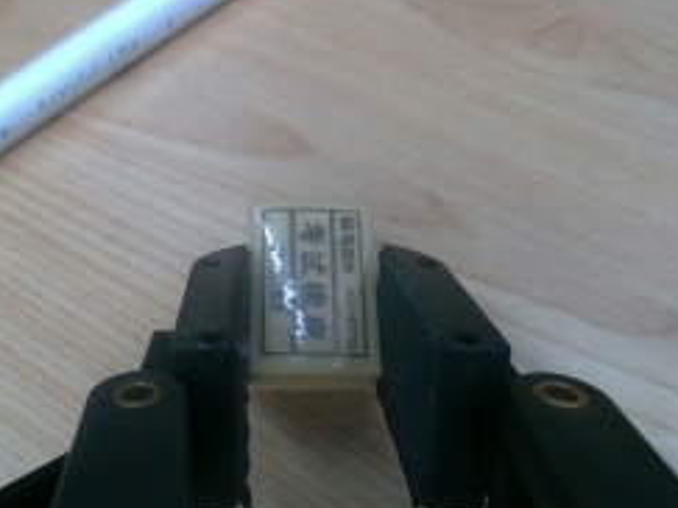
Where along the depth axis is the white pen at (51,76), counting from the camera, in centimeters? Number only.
13.2

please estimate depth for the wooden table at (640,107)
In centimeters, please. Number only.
15.0

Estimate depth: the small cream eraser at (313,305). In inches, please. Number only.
3.6

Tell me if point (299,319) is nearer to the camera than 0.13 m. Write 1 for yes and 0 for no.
1

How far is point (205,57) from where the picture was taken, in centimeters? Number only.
14.9

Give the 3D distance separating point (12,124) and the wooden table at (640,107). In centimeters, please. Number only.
14.3

